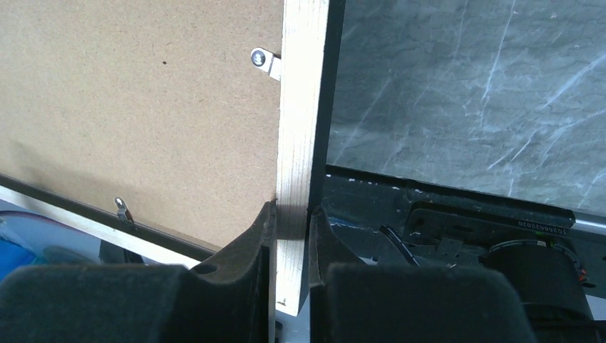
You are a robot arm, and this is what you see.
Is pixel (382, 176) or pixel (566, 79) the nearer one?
Closer: pixel (566, 79)
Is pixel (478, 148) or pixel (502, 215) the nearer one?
Closer: pixel (478, 148)
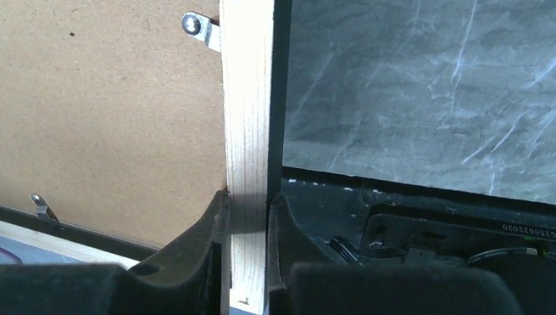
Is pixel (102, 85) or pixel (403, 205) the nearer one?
Closer: pixel (102, 85)
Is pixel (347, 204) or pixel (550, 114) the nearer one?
Closer: pixel (550, 114)
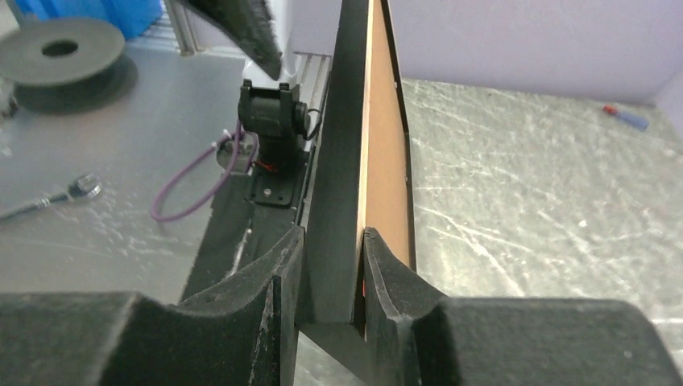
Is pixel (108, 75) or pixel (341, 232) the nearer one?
Closer: pixel (341, 232)
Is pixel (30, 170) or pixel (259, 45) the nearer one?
Closer: pixel (259, 45)
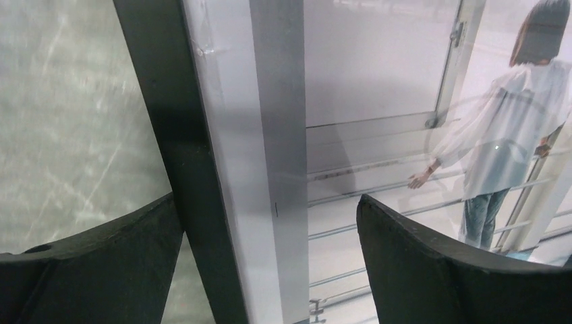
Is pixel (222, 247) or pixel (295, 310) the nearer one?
Closer: pixel (222, 247)
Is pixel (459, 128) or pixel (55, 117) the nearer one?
Closer: pixel (55, 117)
